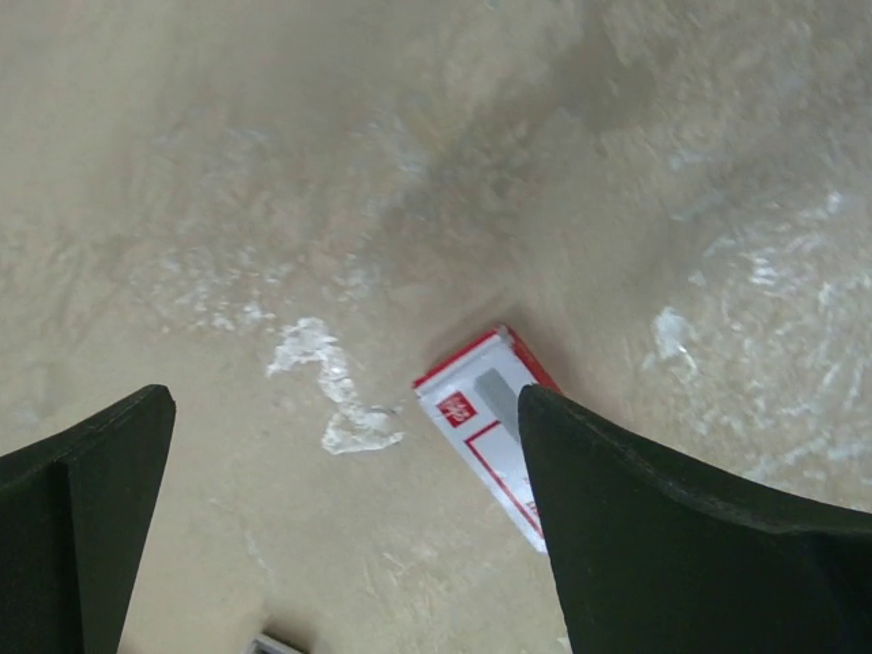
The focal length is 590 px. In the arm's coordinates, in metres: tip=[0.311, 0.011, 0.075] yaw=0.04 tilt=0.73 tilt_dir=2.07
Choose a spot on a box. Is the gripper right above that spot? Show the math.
Box: at (469, 388)
Going straight down, the gripper lands at: (415, 335)
Offset right in the picture ~ 0.021 m
Offset up in the picture ~ -0.014 m
Picture right, in the arm's axes = (cos(yaw), sin(yaw)) = (cos(0.04), sin(0.04)) = (0.999, 0.040)
Picture up, in the arm's axes = (-sin(yaw), cos(yaw)) = (-0.040, 0.999)
Move = offset right * picture right + offset up * picture up = 0.021 * (0.999, 0.040) + (-0.014) * (-0.040, 0.999) = (0.022, -0.013) m
Goal = tip + move = (0.311, 0.011) + (0.022, -0.013) = (0.333, -0.002) m
Length of the move = sqrt(0.022**2 + (-0.013)**2) = 0.026 m
Lined up (within 0.02 m)? 0.026 >= 0.02, so no
